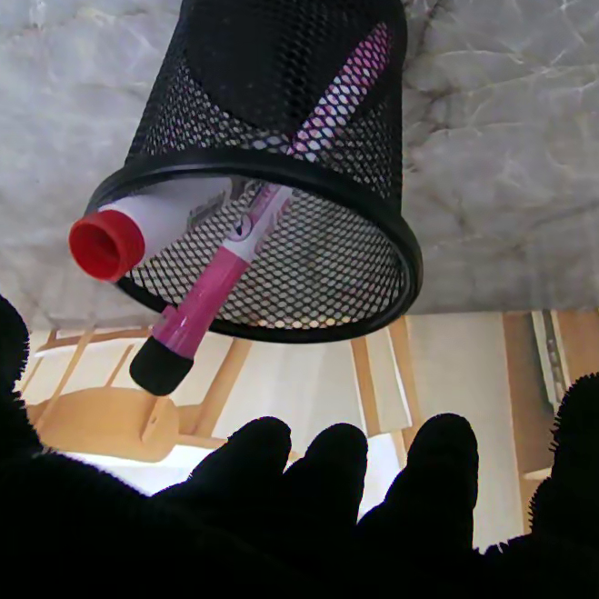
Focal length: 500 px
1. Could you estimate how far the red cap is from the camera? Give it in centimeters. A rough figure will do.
approx. 10 cm
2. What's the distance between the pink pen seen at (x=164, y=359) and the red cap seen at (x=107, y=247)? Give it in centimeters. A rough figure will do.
approx. 6 cm
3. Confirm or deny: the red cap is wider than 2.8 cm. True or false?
false
